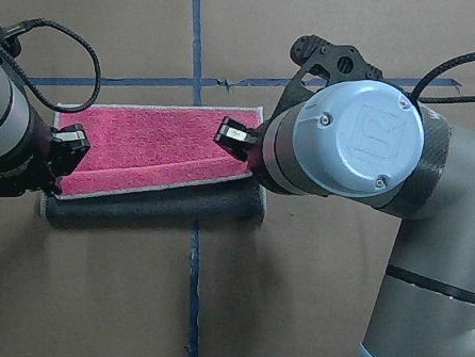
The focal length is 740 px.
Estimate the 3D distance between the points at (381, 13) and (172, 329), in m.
0.469
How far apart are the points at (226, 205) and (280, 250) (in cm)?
7.9
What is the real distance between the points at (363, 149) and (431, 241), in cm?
9.3
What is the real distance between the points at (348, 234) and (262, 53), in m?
0.244
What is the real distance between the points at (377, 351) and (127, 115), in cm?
45.8
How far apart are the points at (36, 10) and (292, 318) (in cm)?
49.2
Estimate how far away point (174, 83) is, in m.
0.896
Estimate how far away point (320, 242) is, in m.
0.826
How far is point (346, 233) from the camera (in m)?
0.830
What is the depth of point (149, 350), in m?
0.787
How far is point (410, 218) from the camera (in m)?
0.534
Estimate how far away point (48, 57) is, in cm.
90.4
